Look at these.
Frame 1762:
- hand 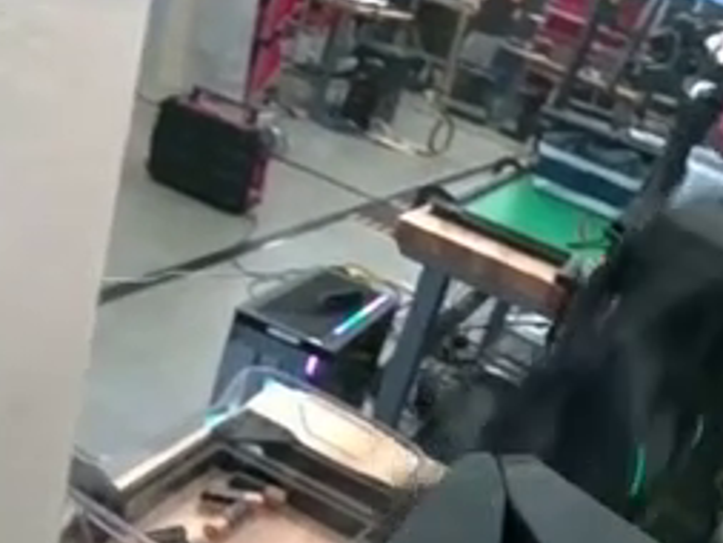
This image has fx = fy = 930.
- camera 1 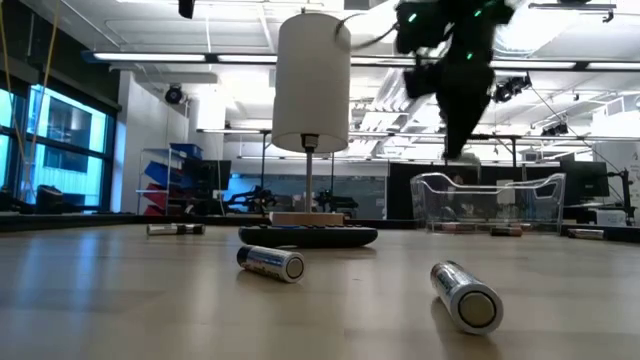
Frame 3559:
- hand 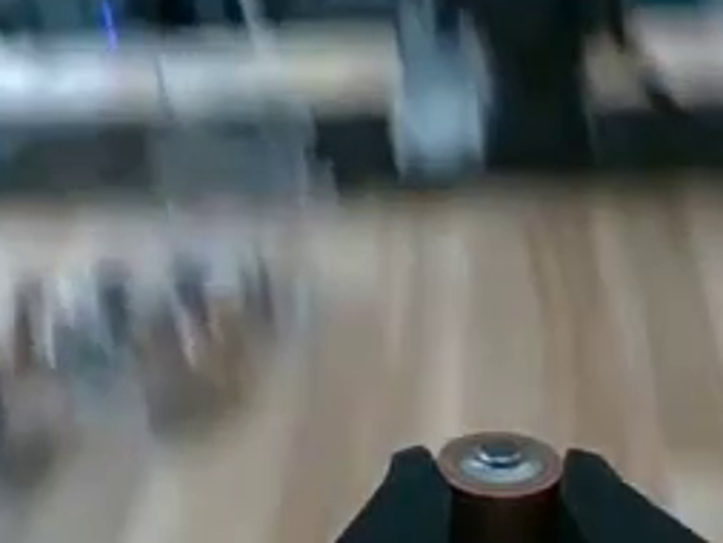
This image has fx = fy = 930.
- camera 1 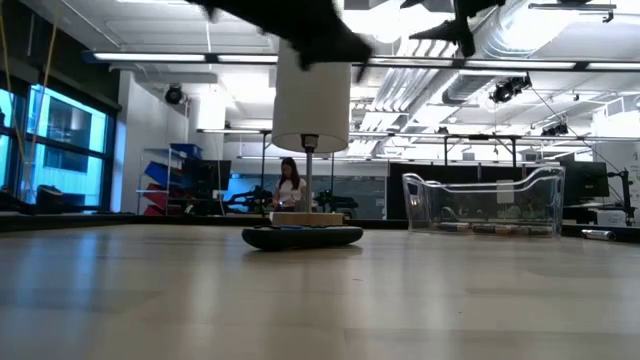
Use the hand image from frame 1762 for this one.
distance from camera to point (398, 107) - 588 cm
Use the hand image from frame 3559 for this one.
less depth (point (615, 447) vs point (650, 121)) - Point (615, 447)
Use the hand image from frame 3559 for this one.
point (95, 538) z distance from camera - 39 cm
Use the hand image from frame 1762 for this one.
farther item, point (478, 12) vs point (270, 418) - Point (478, 12)
